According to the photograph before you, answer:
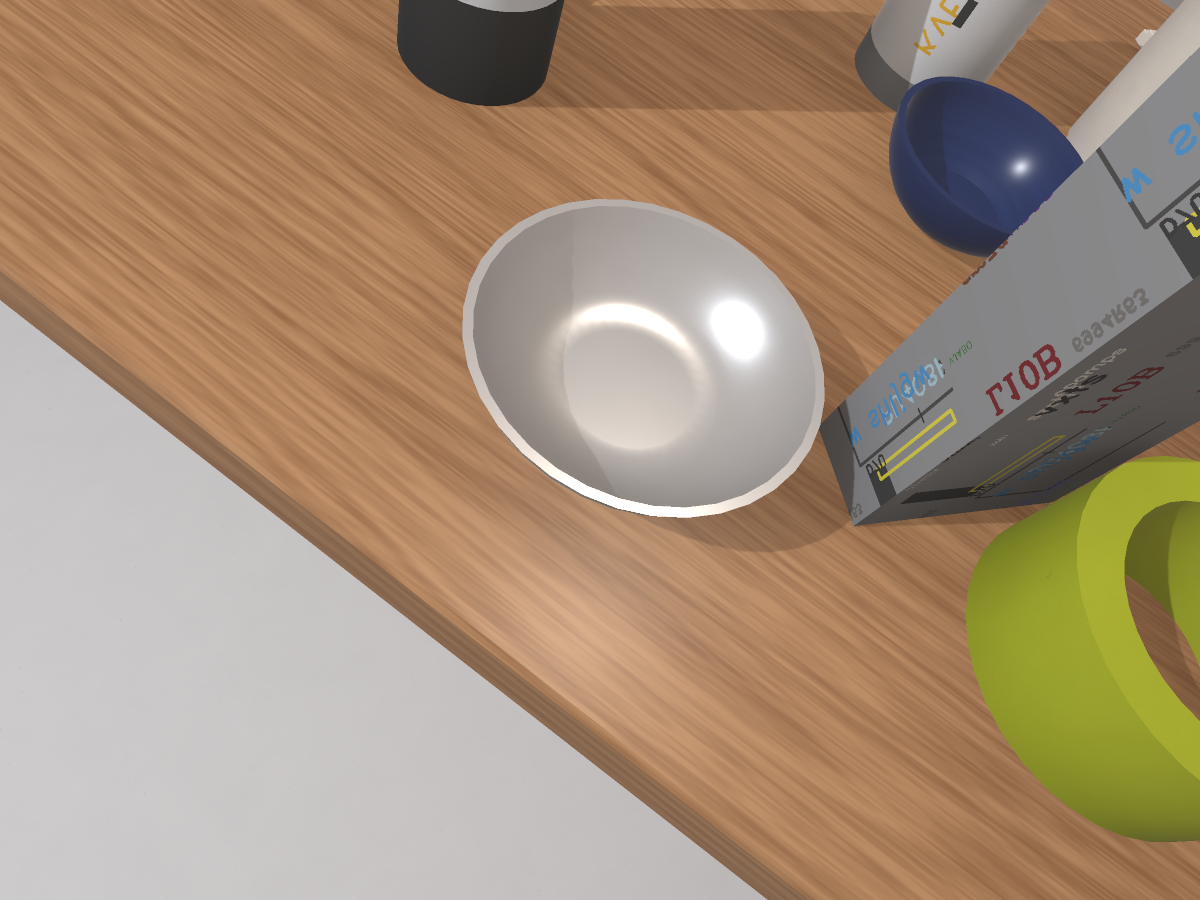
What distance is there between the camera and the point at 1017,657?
0.24 meters

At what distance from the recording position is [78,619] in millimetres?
968

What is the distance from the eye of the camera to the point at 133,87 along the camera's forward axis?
27.8 centimetres

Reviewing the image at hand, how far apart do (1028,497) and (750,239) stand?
0.14m

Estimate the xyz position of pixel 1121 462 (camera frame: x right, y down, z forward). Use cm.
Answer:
(17.0, 0.4, 26.9)

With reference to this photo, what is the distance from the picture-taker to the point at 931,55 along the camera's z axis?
35.9cm

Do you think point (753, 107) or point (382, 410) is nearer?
point (382, 410)

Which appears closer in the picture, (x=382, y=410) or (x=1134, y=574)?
(x=382, y=410)

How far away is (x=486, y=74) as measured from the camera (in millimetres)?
304

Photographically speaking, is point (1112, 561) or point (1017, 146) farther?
point (1017, 146)

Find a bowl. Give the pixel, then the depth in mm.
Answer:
[973,162], 368 mm

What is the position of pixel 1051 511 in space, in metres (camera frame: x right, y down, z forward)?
(0.140, 0.019, 0.256)

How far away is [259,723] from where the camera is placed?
967mm

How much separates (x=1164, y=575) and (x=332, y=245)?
302 mm

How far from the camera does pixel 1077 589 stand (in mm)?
223

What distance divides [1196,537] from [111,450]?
1.15 m

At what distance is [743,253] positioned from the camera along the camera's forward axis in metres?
0.27

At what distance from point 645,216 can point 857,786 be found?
18.6 cm
